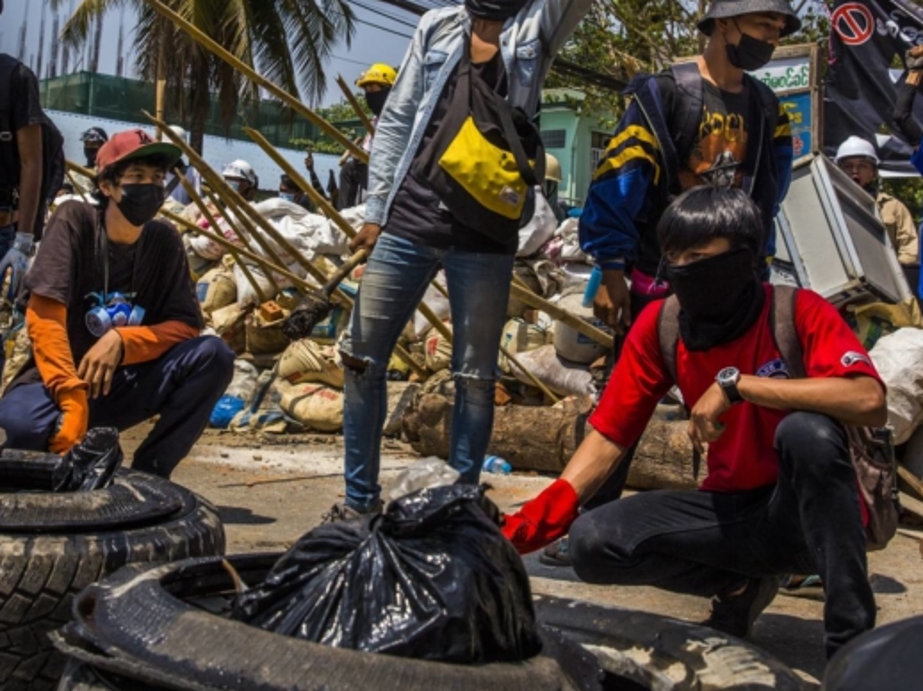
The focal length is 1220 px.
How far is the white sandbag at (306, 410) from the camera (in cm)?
700.8
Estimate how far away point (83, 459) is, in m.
2.975
